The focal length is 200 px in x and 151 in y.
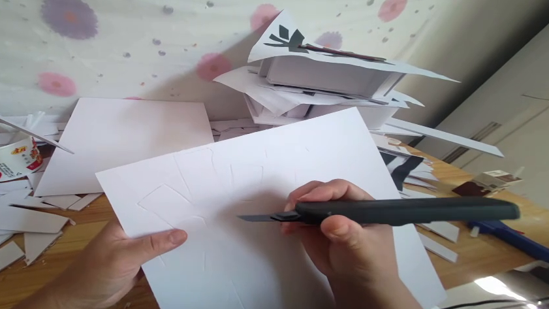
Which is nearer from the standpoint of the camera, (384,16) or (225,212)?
(225,212)

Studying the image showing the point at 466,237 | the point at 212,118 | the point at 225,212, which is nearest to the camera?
the point at 225,212

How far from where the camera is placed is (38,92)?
351mm

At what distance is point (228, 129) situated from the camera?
22.75 inches

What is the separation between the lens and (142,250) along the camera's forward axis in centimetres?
14.2

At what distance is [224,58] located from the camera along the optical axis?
0.50 metres

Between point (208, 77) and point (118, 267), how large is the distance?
1.795ft

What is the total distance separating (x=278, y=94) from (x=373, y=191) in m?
0.23

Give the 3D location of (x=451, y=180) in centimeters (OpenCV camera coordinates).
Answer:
(44.1, 8.7, 67.8)

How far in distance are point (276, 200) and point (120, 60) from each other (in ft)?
1.74

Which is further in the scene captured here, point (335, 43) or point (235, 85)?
point (335, 43)

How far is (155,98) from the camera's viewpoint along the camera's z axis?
1.603ft

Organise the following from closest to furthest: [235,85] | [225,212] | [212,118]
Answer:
[225,212], [235,85], [212,118]

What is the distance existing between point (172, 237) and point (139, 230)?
0.100 feet

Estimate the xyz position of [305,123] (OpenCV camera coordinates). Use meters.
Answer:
(0.032, -0.048, 0.249)

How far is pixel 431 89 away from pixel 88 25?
109.5cm

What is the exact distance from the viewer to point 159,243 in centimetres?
15.0

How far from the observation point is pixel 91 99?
41.1cm

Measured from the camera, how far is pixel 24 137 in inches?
10.31

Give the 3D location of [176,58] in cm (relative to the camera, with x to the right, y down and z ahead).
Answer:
(-23.6, -31.5, 44.5)

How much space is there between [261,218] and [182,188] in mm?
79

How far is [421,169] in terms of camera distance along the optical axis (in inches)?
24.97

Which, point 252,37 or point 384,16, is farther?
point 384,16
